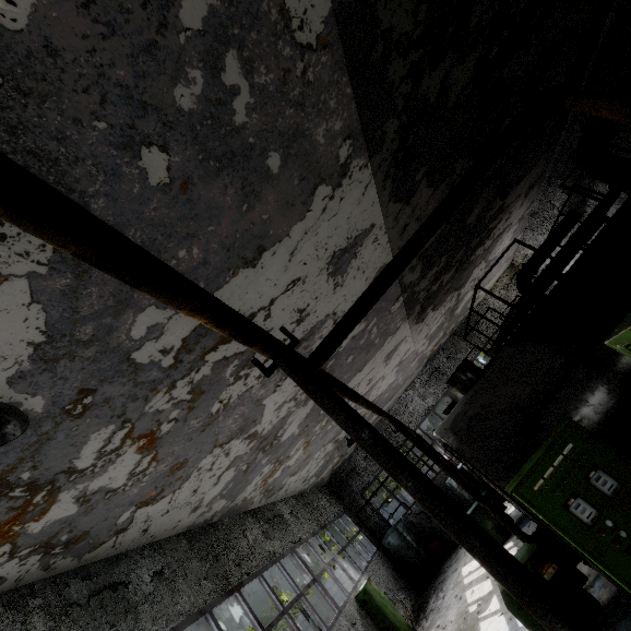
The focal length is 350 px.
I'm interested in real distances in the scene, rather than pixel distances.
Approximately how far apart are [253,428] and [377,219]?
5.74 metres

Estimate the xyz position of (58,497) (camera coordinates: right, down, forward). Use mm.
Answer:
(-3788, 2676, 5073)

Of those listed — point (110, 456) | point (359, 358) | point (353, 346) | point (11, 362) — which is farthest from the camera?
point (359, 358)

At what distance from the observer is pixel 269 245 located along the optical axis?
17.0 feet

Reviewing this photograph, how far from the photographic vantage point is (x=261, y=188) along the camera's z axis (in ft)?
14.6

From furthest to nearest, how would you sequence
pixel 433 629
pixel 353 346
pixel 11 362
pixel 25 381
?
pixel 433 629 → pixel 353 346 → pixel 25 381 → pixel 11 362

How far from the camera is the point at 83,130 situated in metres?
2.79

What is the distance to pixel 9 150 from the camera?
254cm

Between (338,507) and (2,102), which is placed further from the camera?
(338,507)

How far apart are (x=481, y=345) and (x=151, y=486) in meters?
19.9

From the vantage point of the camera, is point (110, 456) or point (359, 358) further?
point (359, 358)

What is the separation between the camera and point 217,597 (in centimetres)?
842

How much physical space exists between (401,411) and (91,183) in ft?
69.5

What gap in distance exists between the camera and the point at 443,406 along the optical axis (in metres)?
52.9

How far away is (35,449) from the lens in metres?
4.27

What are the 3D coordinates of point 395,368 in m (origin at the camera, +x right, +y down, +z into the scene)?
(3.72, 2.46, 16.31)

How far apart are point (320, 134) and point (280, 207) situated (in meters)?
1.08

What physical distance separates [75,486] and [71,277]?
3.67 meters

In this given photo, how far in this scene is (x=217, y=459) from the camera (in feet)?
27.0

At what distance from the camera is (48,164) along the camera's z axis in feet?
9.04

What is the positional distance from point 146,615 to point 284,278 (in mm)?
7098

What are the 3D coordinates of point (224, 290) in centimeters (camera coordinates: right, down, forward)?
(-133, -36, 506)

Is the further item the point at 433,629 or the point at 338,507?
the point at 338,507
